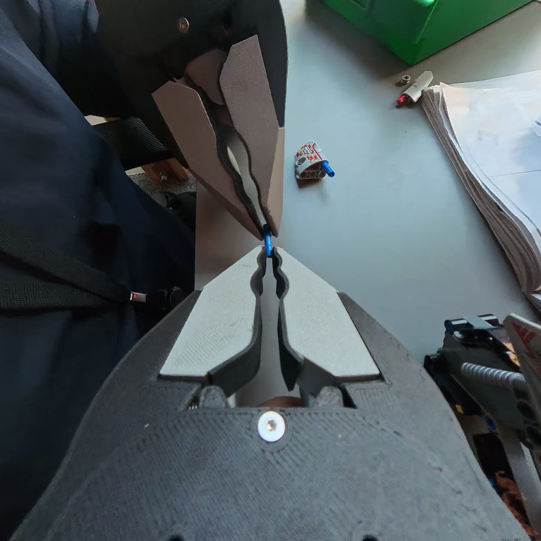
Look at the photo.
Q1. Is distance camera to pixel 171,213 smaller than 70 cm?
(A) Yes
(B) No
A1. A

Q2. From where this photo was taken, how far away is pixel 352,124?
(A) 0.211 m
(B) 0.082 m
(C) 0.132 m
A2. A

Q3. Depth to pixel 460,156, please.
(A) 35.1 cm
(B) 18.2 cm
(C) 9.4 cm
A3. B

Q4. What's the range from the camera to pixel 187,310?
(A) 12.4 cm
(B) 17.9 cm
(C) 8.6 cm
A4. C

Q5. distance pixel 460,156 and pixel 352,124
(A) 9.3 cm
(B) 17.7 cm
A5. A

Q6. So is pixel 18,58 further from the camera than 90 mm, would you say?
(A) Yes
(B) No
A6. A

